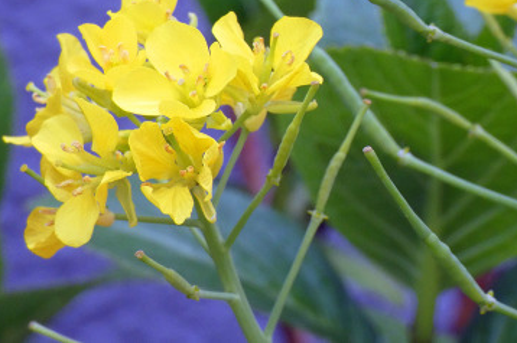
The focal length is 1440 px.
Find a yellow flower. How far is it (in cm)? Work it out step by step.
Location: (84, 170)
Endpoints: (81, 100), (85, 242)
Size in the image = sqrt((85 - 81)^2 + (242 - 100)^2) = 142 px
True size ≈ 1.6 cm
Depth = focal length * true size / size in the image = 1440 * 1.6 / 142 = 16.2 cm
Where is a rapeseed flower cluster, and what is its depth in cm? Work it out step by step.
Location: (152, 110)
Endpoints: (25, 231), (302, 18)
Size in the image = sqrt((302 - 25)^2 + (231 - 18)^2) = 349 px
True size ≈ 4.0 cm
Depth = focal length * true size / size in the image = 1440 * 4.0 / 349 = 16.5 cm
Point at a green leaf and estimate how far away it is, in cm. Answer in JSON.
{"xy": [441, 149], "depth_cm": 22.7}
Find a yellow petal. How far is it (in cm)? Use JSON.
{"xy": [143, 91], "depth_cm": 16.0}
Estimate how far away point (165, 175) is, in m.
0.16
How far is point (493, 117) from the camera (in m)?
0.22
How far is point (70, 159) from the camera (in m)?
0.16
